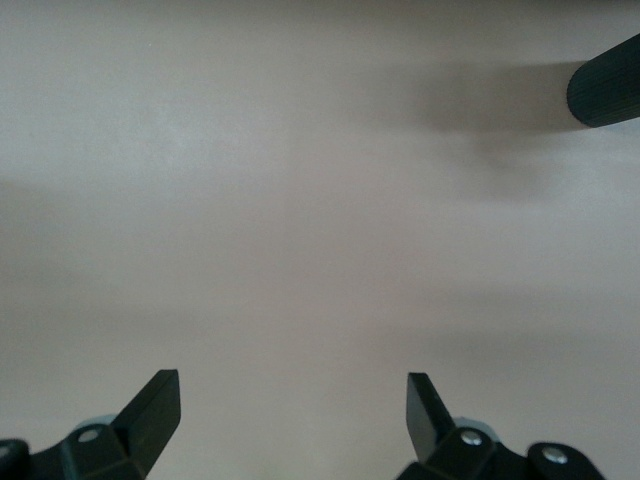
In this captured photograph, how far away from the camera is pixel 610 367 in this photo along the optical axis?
1.983 ft

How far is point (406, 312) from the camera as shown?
60.5cm

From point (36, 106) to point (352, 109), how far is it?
1.584 ft

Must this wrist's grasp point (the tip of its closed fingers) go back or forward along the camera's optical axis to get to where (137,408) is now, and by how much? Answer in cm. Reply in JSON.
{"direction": "back", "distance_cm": 4.4}

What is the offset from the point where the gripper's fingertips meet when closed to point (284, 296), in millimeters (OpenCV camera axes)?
(-49, 27, 445)

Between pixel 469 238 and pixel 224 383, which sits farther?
pixel 224 383

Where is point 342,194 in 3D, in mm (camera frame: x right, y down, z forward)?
(30, -71, 587)

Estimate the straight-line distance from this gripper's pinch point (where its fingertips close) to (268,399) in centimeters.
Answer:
51.3

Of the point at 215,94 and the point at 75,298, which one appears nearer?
the point at 215,94

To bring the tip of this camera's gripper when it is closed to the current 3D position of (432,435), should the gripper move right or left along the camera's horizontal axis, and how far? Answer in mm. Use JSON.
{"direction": "right", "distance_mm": 44}

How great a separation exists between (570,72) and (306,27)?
15.29 inches

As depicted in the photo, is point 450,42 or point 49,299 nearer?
point 450,42

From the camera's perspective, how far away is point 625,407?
611 mm

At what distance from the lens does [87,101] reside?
0.584 meters

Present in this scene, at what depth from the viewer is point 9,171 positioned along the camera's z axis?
1.970 feet

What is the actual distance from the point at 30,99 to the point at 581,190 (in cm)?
84.6

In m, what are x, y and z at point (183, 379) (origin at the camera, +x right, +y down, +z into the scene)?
(-0.228, 0.226, 0.632)

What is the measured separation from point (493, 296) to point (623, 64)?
0.337m

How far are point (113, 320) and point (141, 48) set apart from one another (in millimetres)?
425

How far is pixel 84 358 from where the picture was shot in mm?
633

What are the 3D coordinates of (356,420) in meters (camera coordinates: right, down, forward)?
(0.055, 0.292, 0.629)

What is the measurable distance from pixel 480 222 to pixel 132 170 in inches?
21.21

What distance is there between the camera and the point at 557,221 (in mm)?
581

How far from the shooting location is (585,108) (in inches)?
20.68

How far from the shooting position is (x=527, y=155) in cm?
57.1
